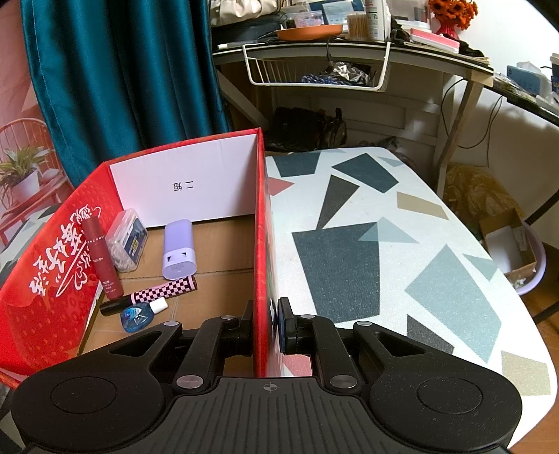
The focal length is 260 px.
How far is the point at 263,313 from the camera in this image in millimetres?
101

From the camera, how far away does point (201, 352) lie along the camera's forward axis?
70 mm

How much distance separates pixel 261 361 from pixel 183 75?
0.625 m

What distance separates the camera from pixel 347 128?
3.300 feet

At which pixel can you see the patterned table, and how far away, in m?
(384,251), 0.290 m

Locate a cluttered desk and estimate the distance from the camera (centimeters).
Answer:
[349,45], 40.8 centimeters

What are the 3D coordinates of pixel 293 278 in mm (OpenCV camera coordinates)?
(26, 36, 277)

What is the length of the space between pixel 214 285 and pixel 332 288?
4.86 inches

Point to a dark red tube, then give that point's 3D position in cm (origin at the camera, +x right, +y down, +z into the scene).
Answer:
(102, 258), at (-18.6, 1.6, 25.0)

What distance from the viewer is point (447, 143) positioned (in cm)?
63.9

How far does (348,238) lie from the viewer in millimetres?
316

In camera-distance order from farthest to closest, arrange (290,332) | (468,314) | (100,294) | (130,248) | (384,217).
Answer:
(384,217) > (130,248) > (100,294) > (468,314) > (290,332)

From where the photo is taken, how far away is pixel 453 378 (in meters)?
0.049

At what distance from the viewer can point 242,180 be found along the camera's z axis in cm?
31.8

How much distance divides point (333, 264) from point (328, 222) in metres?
0.076

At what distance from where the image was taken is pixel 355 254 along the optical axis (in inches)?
11.52

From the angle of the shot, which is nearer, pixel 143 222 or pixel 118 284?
pixel 118 284

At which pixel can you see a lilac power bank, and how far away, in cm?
(178, 250), 28.8 cm

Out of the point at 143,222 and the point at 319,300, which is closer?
the point at 319,300

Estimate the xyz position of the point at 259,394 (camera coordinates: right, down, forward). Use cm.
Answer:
(-0.2, 3.4, 5.3)

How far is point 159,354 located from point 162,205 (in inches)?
11.87

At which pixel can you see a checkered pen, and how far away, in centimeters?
(154, 295), 25.8 centimeters

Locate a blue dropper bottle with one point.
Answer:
(140,313)
